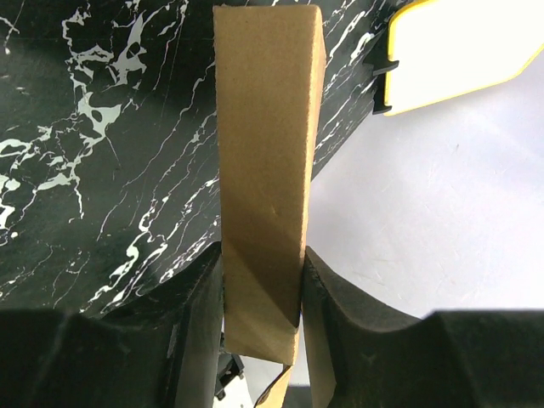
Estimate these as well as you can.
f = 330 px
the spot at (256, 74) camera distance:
9.8 cm
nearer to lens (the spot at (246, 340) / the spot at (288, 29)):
The spot at (288, 29)
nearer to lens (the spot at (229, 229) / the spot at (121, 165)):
The spot at (229, 229)
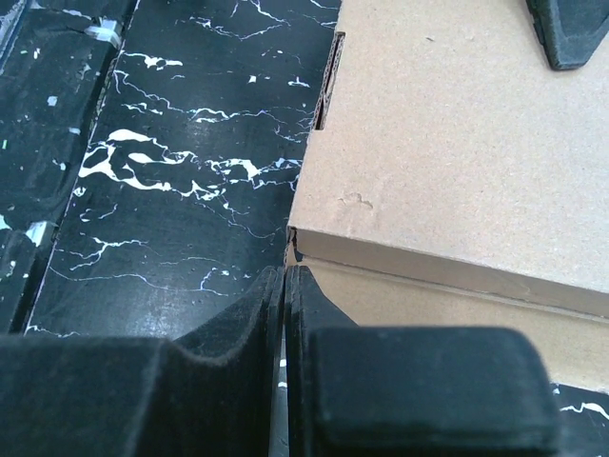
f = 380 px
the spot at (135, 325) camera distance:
21.7 cm
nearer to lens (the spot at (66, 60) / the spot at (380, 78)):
The spot at (380, 78)
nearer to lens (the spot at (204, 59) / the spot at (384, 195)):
The spot at (384, 195)
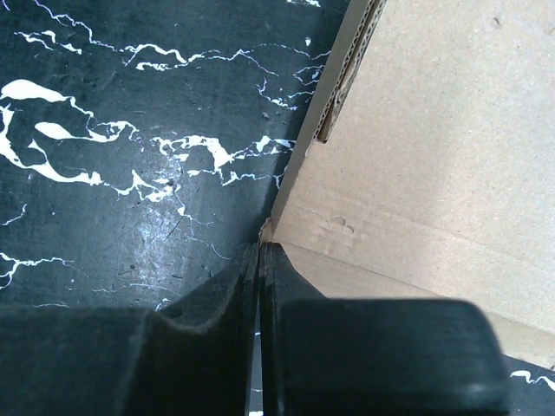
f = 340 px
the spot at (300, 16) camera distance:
15.6 cm
